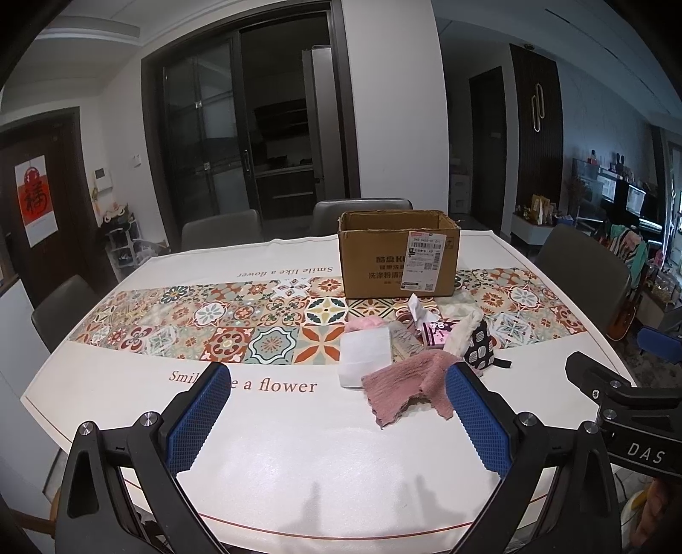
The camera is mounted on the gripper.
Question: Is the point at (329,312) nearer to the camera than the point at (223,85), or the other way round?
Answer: The nearer one is the point at (329,312).

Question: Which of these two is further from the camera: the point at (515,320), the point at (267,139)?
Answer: It's the point at (267,139).

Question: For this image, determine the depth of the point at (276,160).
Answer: It's about 3.52m away.

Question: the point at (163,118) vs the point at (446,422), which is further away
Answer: The point at (163,118), I'd say.

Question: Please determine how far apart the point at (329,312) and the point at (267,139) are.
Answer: Roughly 3.76m.

